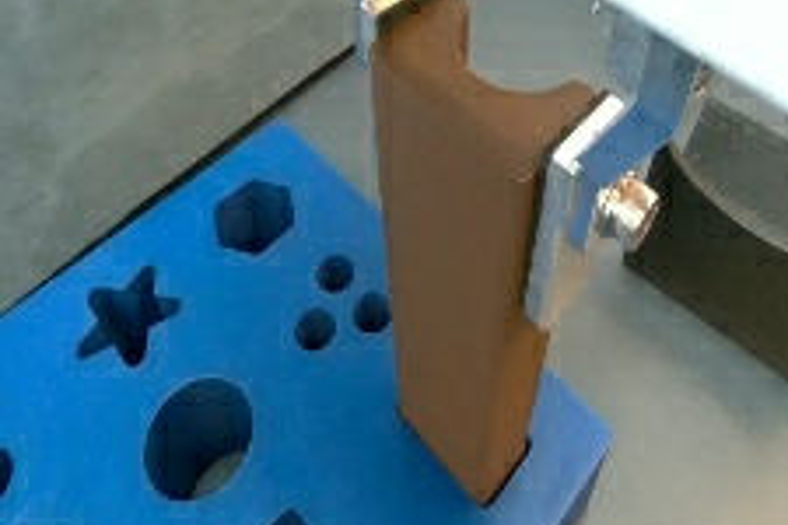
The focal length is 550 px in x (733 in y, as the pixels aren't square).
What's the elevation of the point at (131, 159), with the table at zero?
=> The point at (131, 159) is 2.2 centimeters above the table.
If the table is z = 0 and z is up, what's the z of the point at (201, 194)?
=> Measured up from the table, the point at (201, 194) is at 4.7 centimeters.
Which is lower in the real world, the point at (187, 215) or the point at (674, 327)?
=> The one that's lower is the point at (674, 327).
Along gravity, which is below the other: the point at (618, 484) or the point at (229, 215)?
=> The one that's lower is the point at (618, 484).
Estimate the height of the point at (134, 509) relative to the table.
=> Relative to the table, the height of the point at (134, 509) is 4.9 centimeters.
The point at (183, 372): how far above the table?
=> Relative to the table, the height of the point at (183, 372) is 4.9 centimeters.
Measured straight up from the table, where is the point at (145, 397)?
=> The point at (145, 397) is 4.8 centimeters above the table.
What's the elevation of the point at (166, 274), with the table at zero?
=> Relative to the table, the height of the point at (166, 274) is 4.8 centimeters.
